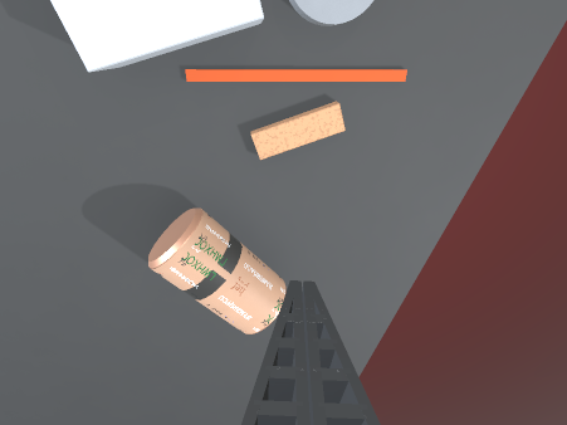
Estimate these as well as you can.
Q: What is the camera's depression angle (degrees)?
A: 60°
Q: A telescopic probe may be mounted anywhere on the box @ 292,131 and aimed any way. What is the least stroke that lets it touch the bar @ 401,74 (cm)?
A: 1.6 cm
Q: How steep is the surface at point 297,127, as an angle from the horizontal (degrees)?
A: 1°
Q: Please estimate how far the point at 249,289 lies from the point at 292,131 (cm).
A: 14.3 cm
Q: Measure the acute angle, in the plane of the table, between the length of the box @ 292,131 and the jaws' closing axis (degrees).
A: 20°
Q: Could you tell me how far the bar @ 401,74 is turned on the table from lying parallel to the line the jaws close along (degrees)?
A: 2°
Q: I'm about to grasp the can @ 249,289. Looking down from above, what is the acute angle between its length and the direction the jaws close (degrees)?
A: 48°
